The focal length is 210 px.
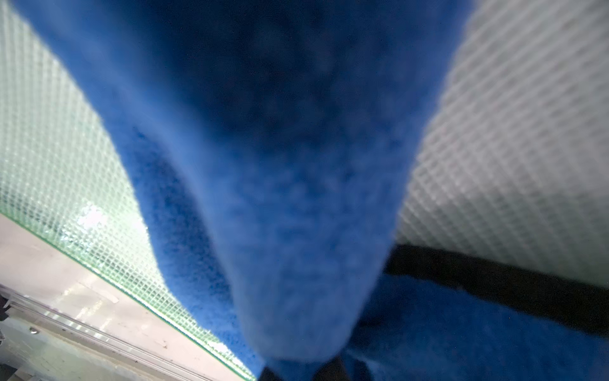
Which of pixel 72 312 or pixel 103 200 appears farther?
pixel 72 312

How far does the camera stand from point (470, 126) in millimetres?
53

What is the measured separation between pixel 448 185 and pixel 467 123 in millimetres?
17

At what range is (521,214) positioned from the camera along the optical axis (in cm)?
5.9

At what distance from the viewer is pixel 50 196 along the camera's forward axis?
0.096 meters

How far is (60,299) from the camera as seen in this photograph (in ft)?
0.541

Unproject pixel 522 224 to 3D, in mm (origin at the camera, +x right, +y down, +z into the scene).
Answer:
(63, 9, 60)

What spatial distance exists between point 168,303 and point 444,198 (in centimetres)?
15.6

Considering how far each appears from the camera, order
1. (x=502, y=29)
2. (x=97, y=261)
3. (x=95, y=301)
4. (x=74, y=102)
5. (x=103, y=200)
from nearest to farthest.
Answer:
1. (x=502, y=29)
2. (x=74, y=102)
3. (x=103, y=200)
4. (x=97, y=261)
5. (x=95, y=301)

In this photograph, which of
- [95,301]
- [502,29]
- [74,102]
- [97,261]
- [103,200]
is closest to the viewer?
[502,29]

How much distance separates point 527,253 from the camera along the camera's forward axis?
2.57 inches

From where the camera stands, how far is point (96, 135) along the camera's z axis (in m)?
0.072

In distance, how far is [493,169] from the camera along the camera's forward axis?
55 mm

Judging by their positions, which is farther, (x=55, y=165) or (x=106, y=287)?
(x=106, y=287)

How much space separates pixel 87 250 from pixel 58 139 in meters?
0.070

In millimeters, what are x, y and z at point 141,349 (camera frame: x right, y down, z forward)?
(-144, 135, 192)

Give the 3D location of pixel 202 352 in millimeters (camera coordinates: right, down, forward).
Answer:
(-77, 120, 168)

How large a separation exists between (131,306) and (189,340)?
1.85 inches

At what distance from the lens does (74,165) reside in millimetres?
82

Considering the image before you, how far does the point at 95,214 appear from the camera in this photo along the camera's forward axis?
0.318 ft

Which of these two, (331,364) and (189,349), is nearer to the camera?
(331,364)
